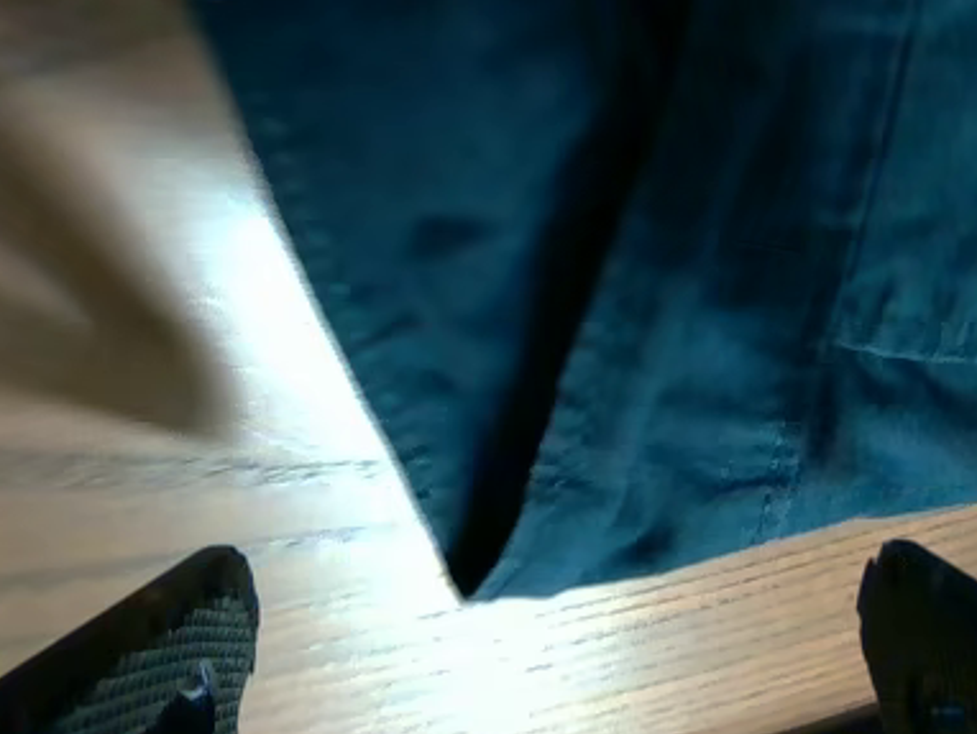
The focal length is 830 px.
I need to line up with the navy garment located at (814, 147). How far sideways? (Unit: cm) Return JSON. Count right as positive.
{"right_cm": 3.3}
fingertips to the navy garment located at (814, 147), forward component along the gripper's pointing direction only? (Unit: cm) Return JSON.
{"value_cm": 3.1}
